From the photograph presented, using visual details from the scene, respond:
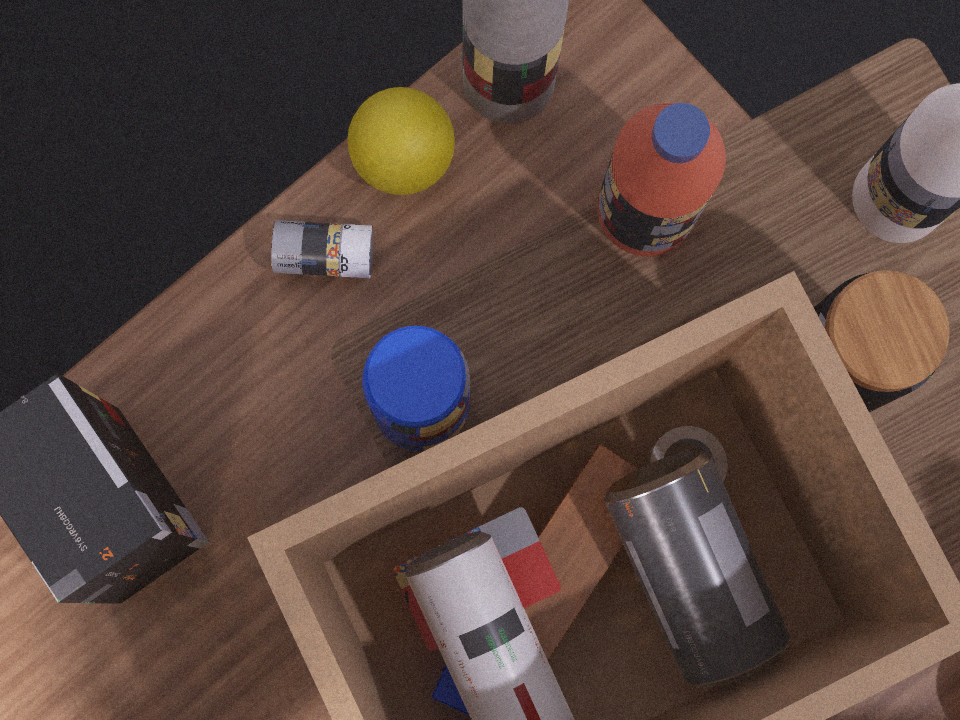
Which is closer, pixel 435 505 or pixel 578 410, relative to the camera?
pixel 578 410

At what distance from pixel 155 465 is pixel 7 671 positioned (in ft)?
0.505

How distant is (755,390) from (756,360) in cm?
4.0

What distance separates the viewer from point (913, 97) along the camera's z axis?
1.046m

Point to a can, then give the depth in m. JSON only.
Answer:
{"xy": [697, 569], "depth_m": 0.888}

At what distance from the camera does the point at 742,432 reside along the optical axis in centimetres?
100.9

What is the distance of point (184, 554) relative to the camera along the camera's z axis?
0.976 m

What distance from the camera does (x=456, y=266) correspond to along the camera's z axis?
1.027 metres

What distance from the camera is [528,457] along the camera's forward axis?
37.93 inches

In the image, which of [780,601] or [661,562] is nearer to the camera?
[661,562]

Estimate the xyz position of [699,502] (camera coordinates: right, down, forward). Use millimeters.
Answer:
(121, 79, 888)

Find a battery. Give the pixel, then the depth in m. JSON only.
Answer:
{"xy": [322, 249], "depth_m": 0.994}

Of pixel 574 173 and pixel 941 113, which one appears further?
pixel 574 173

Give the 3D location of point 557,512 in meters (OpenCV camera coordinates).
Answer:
(0.046, 0.090, 0.948)

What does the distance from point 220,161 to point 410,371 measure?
3.906 feet

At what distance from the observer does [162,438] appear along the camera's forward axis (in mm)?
1008

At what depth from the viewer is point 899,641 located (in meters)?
0.799

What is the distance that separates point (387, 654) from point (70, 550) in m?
0.228

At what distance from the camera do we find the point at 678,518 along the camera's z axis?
88.6cm
